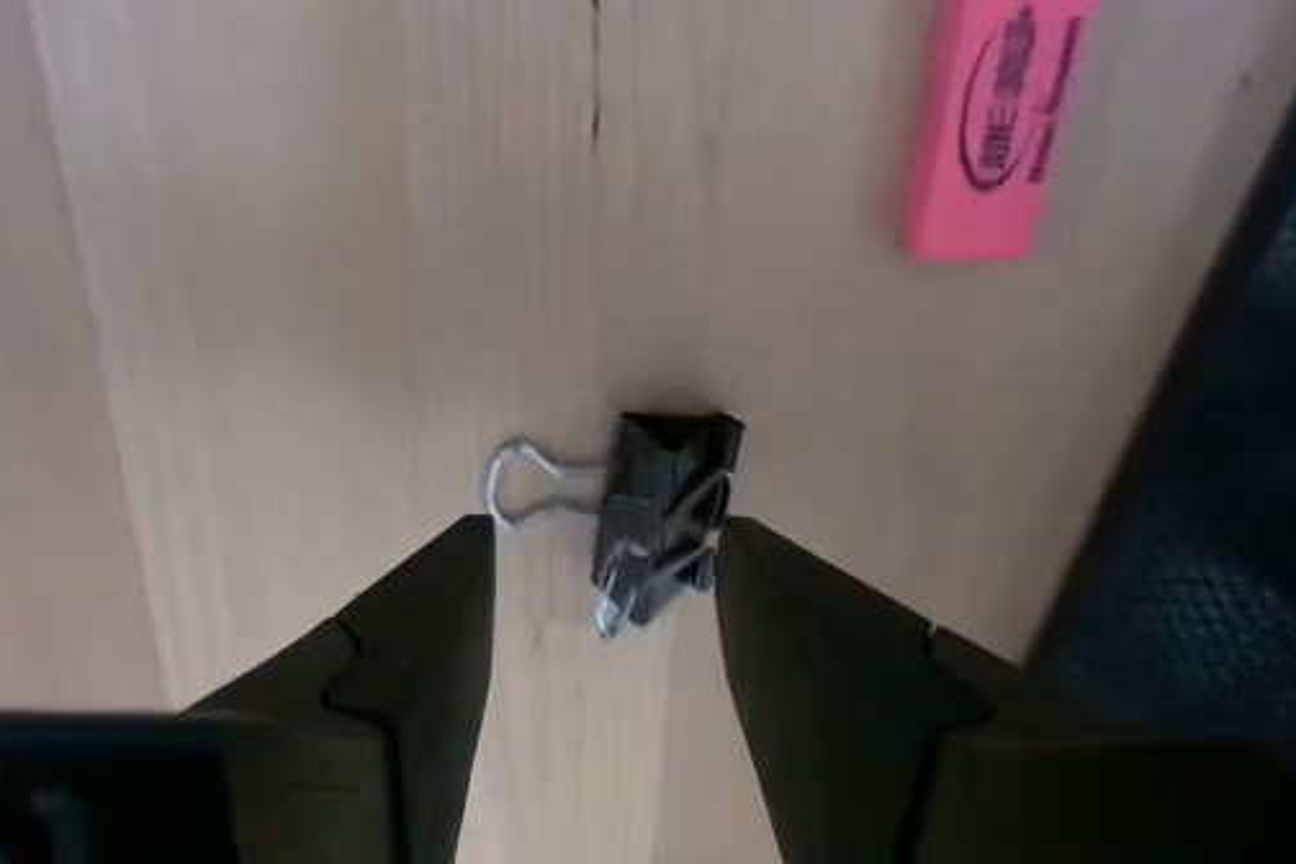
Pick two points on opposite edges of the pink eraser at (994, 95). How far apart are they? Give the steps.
Real size ≈ 2.1 cm
Opposite edges: (928, 84), (1062, 107)
Size in pixels = sqrt((1062 - 928)^2 + (107 - 84)^2) = 136 px
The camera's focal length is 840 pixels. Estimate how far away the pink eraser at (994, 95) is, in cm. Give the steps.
Depth = focal length * real size / size in pixels = 840 * 2.1 / 136 = 13.0 cm
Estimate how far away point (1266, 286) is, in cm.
13.9
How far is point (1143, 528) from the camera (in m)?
0.158
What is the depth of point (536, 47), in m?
0.116
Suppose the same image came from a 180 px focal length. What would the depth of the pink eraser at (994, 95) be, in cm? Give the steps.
Depth = focal length * real size / size in pixels = 180 * 2.1 / 136 = 2.8 cm
